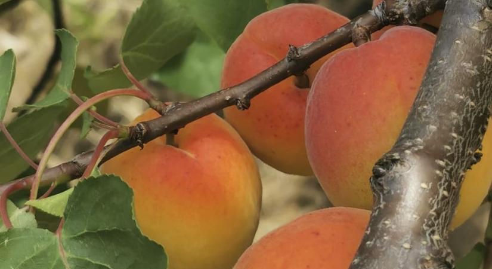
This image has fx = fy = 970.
* **viewer distance to the red blushed apricot at 284,97:** 29.9 cm.
* **proximity winner the ripe apricot at 373,118 vs the green leaf at 63,75:** The ripe apricot.
* **depth to the spot at pixel 150,211:** 27.8 cm.
* **camera range to the spot at pixel 241,193:** 29.1 cm.
* **the ripe apricot at 373,118 to the green leaf at 63,75 straight line:** 9.6 cm.
* **the spot at pixel 387,22 z distance from camera:** 27.7 cm.
